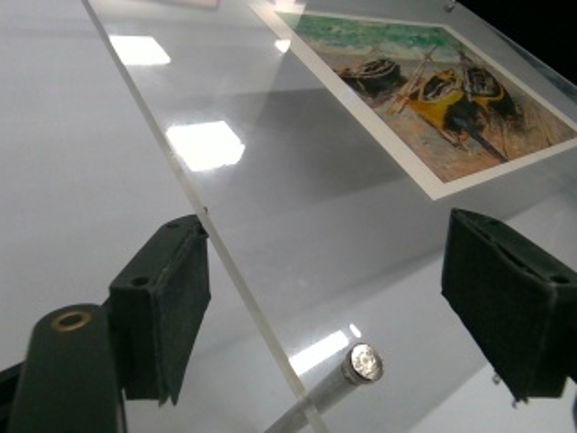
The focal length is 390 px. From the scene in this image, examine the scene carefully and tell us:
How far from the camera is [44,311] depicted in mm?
123

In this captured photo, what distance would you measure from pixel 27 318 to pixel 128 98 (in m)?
0.115

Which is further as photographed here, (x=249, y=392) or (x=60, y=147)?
(x=60, y=147)

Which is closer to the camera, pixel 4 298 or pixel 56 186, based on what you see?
pixel 4 298

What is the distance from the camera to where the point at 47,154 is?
0.513 feet

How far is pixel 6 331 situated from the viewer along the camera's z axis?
4.58 inches

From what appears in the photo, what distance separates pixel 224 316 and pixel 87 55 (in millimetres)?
153

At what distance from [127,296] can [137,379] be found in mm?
13

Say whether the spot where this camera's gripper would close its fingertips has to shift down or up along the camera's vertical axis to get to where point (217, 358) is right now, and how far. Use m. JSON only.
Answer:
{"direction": "down", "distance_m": 0.042}

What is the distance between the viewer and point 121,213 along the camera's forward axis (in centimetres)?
15.4

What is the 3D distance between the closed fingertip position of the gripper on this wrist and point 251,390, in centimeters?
6.0

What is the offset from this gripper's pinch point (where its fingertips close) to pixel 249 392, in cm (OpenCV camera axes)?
(-2.2, 5.3, 2.0)

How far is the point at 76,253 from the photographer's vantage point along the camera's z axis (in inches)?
5.44

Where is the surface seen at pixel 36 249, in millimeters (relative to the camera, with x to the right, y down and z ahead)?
(-87, 12, 133)

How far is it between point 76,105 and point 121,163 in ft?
0.124

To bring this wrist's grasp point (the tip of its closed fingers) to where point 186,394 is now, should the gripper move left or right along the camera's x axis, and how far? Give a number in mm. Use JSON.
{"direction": "left", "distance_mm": 42}

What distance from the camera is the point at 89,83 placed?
7.38 inches

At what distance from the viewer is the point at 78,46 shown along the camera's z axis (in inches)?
7.87

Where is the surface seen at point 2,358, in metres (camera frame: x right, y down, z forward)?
(-0.083, 0.041, 0.112)

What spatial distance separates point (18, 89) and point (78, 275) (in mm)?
96

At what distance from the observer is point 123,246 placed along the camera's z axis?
14.6 cm

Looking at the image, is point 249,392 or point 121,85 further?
point 121,85

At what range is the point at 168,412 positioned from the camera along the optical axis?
121 millimetres

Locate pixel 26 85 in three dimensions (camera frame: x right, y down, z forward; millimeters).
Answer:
(-117, -58, 172)

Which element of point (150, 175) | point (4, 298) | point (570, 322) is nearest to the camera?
point (570, 322)

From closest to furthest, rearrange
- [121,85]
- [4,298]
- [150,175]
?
[4,298], [150,175], [121,85]

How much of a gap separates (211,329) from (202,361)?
0.039ft
